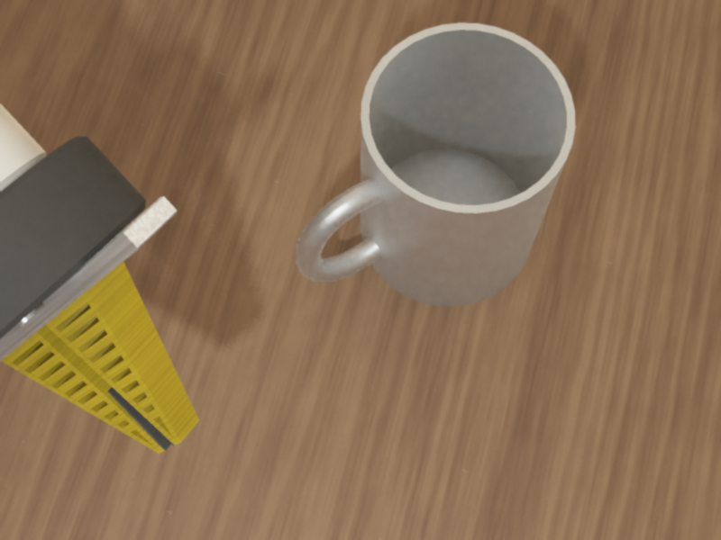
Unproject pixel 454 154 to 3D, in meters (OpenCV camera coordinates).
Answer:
(0.043, -0.053, 0.512)

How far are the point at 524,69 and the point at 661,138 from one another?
120mm

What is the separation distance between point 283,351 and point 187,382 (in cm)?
4.3

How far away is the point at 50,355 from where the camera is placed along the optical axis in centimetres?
35.1

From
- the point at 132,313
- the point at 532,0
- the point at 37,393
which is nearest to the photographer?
the point at 132,313

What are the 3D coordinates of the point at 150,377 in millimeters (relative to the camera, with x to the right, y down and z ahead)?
(-62, 32, 327)

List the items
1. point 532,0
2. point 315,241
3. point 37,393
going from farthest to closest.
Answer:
point 532,0 → point 37,393 → point 315,241

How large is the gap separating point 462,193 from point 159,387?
217 millimetres

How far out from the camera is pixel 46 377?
351 millimetres

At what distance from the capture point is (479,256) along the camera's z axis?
0.436 m

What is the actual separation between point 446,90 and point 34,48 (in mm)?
209

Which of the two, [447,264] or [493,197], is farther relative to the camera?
[493,197]

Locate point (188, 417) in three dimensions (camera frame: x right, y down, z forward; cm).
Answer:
(-5.3, 4.5, 34.0)

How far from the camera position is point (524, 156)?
1.573 feet

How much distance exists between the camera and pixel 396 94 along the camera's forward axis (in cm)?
44.6

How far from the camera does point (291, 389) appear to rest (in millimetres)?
477

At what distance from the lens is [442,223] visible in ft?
1.330

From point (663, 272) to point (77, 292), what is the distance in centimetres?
28.4

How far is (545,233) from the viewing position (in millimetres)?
503

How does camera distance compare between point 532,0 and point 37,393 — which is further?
point 532,0

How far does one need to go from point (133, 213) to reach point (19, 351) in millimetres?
63

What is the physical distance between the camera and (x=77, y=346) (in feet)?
1.077
